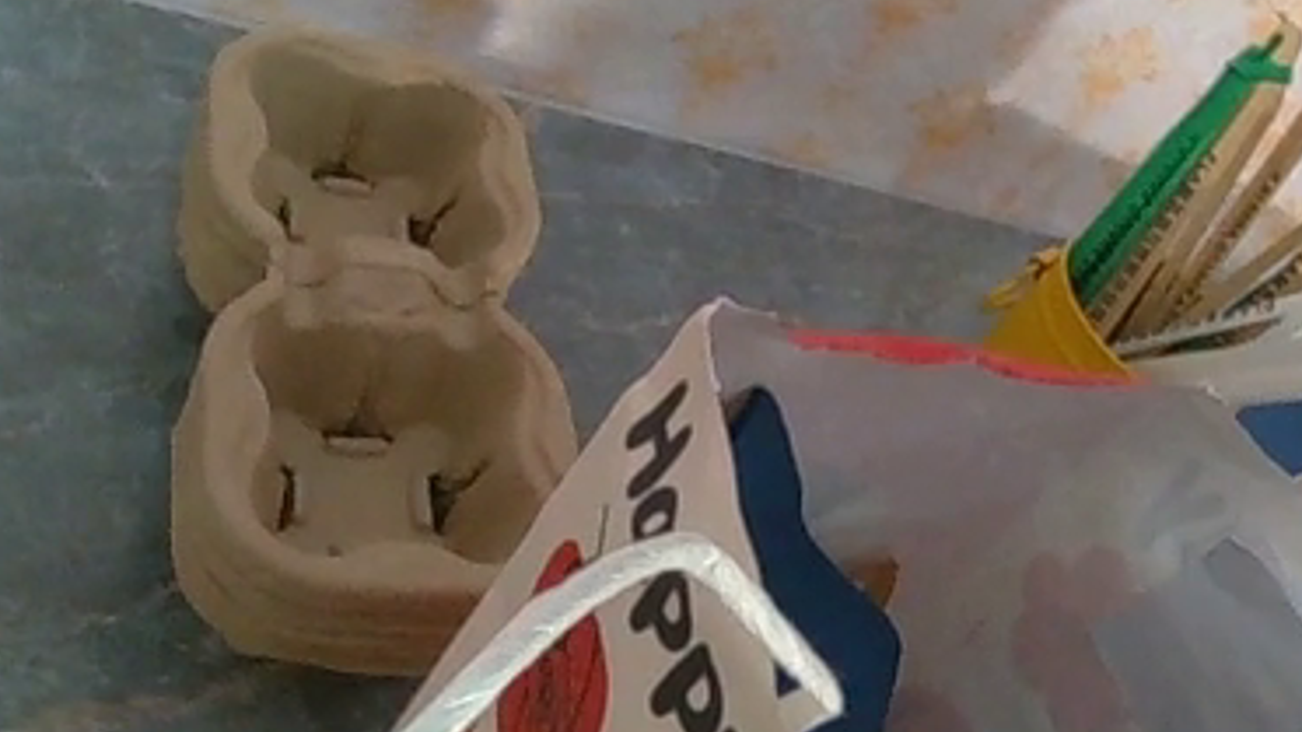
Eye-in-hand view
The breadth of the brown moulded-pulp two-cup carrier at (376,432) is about 4.0 in.
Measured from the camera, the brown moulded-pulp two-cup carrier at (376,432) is 16.9 in away.
